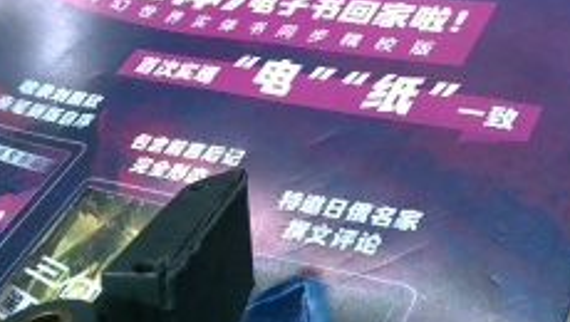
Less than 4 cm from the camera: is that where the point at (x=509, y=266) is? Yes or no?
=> no
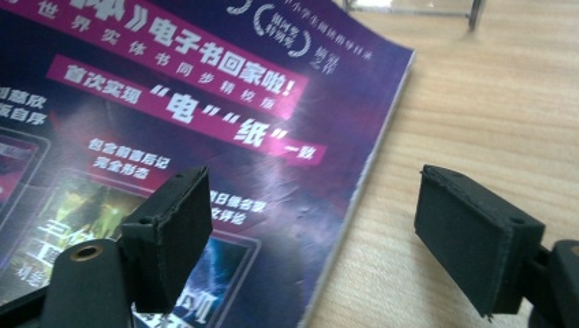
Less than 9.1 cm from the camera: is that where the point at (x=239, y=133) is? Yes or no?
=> no
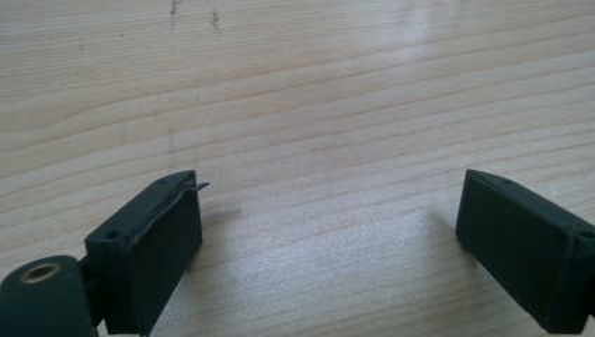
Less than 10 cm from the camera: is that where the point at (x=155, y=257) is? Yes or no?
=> yes
